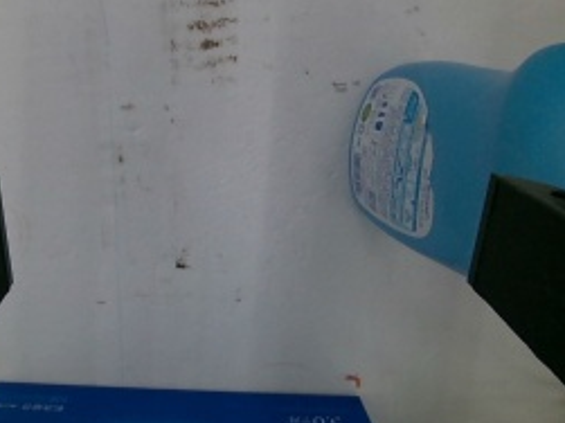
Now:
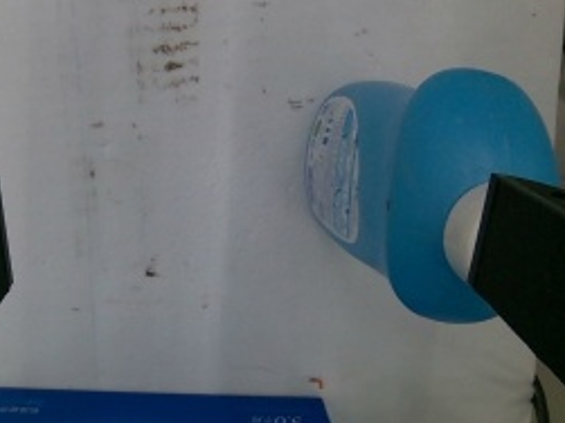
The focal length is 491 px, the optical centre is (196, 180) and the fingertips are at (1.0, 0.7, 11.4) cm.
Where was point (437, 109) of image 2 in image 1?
[552, 89]
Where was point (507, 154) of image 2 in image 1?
out of view
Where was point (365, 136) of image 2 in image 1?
[440, 120]
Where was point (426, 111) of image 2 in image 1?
[537, 91]
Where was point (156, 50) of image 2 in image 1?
[191, 27]
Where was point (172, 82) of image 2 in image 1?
[208, 61]
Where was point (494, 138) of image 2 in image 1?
out of view
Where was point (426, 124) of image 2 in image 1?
[539, 106]
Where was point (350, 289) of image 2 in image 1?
[393, 284]
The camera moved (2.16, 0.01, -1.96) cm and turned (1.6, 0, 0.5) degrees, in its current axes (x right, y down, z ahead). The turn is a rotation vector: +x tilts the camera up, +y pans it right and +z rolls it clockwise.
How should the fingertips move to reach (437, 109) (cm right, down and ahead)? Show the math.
In image 1: (552, 89)
Lens distortion: small
With the camera's turn undone = (552, 89) rotated by (-1.6, 0, -0.5) degrees = (550, 100)
Shift in x = 550 - 437 = 113 px
Pixels from centre = 550 - 196 = 354 px
Depth = (focal length · move right - pixels from centre · move ahead) / shift = (491 · 2.16 - 354 · (-1.96)) / 113 = (1060.56 - (-693.84)) / 113 = 1754.4 / 113 = 15.5 cm
Right of the camera = (x - centre x) · depth / focal length = (437 - 196) · 15.5 / 491 = 7.6 cm
Down from the camera = (y - centre y) · depth / focal length = (109 - 180) · 15.5 / 491 = -2.2 cm
Offset = (right, down, depth) - fingertips = (7.6, -2.2, 15.5) - (1.0, 0.7, 11.4) = (6.6, -2.9, 4.1) cm
If I closed now, would that point be between the fingertips? no
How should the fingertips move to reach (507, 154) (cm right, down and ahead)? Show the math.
In image 1: out of view, so can't triangulate
Depth by eye ≈ 14.1 cm
Right of the camera = (x - centre x) · depth / focal length = (507 - 196) · 14.1 / 491 = 8.9 cm
Down from the camera = (y - centre y) · depth / focal length = (154 - 180) · 14.1 / 491 = -0.7 cm
Offset = (right, down, depth) - fingertips = (8.9, -0.7, 14.1) - (1.0, 0.7, 11.4) = (7.9, -1.4, 2.7) cm
If I closed now, would that point be between the fingertips? no
